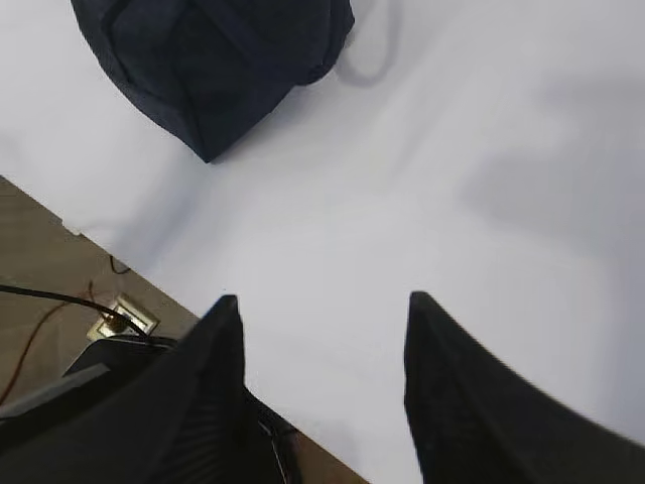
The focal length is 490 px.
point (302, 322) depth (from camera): 45.4 centimetres
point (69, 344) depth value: 120.1 centimetres
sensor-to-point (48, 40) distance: 56.2 centimetres
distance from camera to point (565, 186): 48.6 centimetres
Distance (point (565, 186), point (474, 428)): 47.4 centimetres
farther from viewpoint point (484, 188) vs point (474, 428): point (484, 188)
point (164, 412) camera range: 7.1 centimetres
